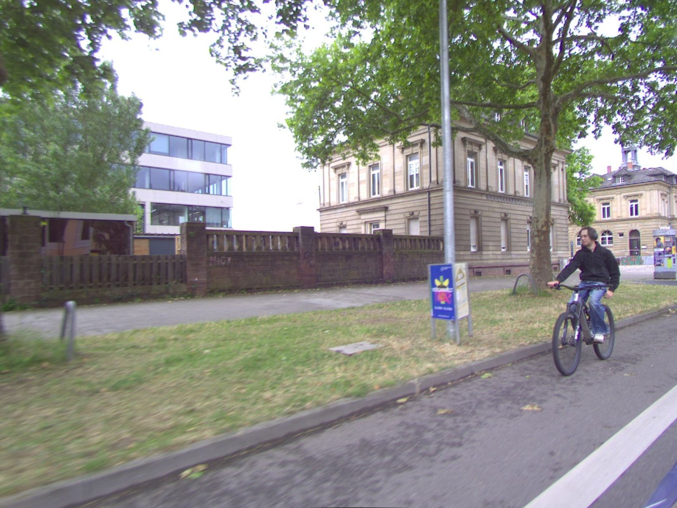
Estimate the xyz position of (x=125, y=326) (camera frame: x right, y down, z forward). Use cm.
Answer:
(-447, 147, 910)

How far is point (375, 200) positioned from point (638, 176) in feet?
147

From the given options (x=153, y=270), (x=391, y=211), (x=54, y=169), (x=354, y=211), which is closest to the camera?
(x=153, y=270)

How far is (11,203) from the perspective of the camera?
69.5 ft

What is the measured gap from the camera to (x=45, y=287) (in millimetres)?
12466

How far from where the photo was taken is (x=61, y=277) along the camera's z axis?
1272 centimetres

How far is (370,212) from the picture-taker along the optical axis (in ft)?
95.2

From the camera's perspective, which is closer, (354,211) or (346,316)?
(346,316)

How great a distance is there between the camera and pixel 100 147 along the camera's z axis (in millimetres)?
23997

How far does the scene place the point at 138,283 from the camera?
14.0 m

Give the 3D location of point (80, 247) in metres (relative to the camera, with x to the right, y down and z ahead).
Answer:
(-8.36, -0.19, 14.09)

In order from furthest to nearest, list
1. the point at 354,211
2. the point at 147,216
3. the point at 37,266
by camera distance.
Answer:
the point at 147,216
the point at 354,211
the point at 37,266

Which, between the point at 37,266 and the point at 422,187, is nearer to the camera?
the point at 37,266

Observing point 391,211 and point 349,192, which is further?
point 349,192

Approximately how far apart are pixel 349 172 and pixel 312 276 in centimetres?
1500

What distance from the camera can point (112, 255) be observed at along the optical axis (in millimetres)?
14638

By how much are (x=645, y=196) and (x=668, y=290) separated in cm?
4635

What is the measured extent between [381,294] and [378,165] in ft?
51.2

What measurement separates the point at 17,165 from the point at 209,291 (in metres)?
12.2

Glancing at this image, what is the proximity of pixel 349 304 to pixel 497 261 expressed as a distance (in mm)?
17524

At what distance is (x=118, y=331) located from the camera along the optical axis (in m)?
8.63

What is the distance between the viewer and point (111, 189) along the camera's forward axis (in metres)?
23.8

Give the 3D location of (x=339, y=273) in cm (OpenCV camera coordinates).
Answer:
(6, 85, 1893)
